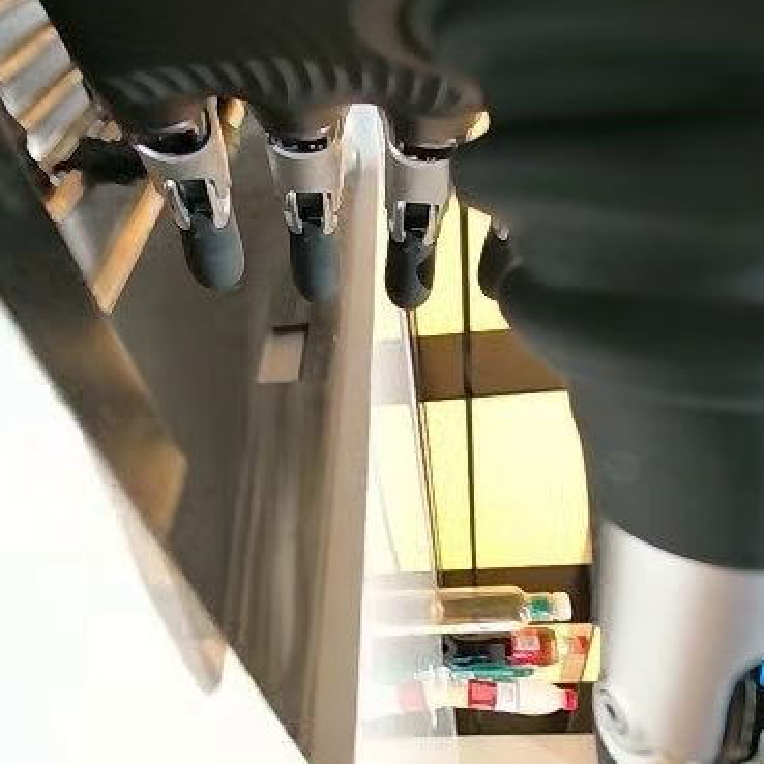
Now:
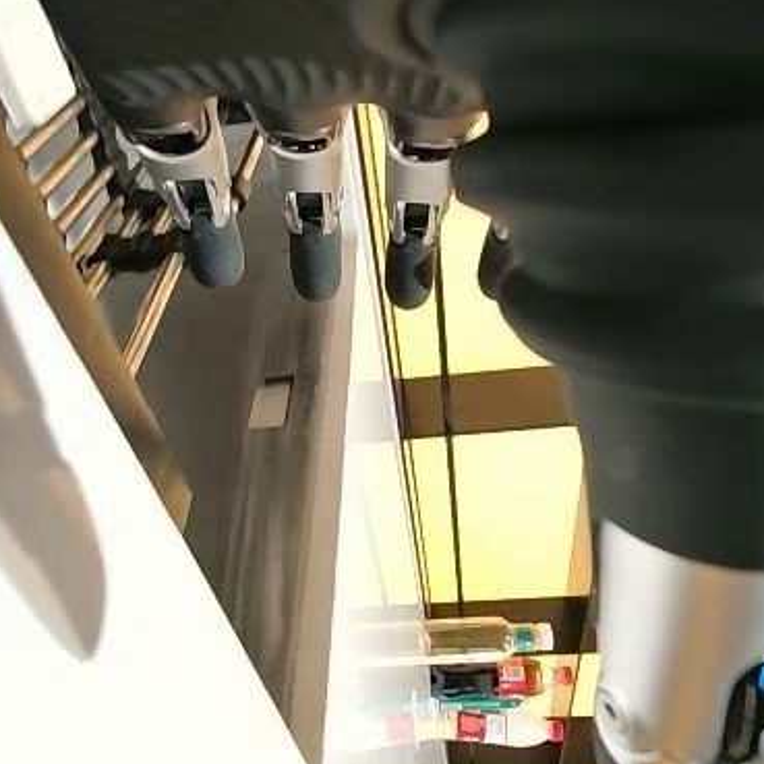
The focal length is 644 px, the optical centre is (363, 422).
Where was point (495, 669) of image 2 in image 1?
[509, 639]
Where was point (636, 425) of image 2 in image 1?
on the gripper
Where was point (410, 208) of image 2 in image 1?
on the gripper
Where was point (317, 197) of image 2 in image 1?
on the gripper
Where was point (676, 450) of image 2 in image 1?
on the gripper
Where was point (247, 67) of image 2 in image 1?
on the gripper
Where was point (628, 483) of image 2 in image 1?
on the gripper
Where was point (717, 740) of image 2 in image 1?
on the gripper
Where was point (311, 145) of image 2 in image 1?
on the gripper
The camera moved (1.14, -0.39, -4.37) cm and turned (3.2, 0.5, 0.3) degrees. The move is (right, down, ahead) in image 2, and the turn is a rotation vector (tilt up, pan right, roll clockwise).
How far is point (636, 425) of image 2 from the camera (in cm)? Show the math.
Match in image 1: it moves with the camera, so can't triangulate
Depth ≈ 6.3 cm
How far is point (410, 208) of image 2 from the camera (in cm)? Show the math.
Match in image 1: it moves with the camera, so can't triangulate
Depth ≈ 17.4 cm
